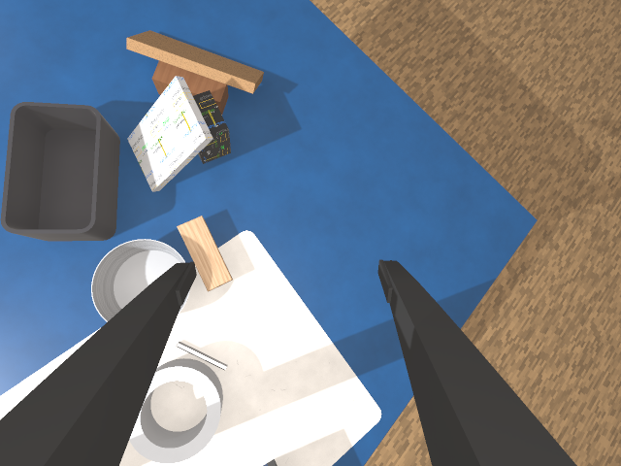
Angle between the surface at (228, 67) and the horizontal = 42 degrees
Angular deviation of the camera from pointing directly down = 14 degrees
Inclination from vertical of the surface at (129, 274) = 90 degrees
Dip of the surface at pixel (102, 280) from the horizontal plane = 79 degrees
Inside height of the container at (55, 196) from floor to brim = 7 centimetres
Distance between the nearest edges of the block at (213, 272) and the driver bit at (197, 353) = 8 centimetres
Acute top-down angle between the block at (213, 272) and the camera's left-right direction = 63 degrees
